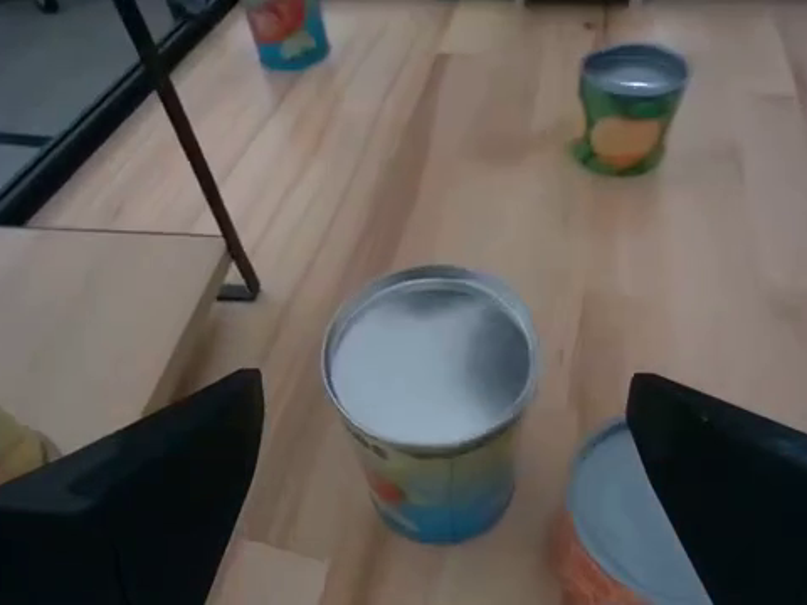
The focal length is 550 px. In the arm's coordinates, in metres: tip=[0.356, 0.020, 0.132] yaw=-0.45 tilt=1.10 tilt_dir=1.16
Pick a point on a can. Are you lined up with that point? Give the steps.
Can: pixel (431, 404)
Where the gripper would land if it went straight down: (468, 600)
Offset right in the image ≈ -0.008 m
Offset up in the image ≈ 0.028 m
Image right, in the arm's axes = (cos(yaw), sin(yaw)) = (cos(-0.45), sin(-0.45)) = (0.900, -0.435)
Image up, in the arm's axes = (-sin(yaw), cos(yaw)) = (0.435, 0.900)
Move = offset right · image right + offset up · image up = -0.008 · (0.900, -0.435) + 0.028 · (0.435, 0.900) = (0.005, 0.029) m
New position = tip + move = (0.356, 0.020) + (0.005, 0.029) = (0.361, 0.049) m
Length of the move = √(0.005² + 0.029²) = 0.029 m
Lined up (within 0.02 m)? 0.029 ≥ 0.02, so no
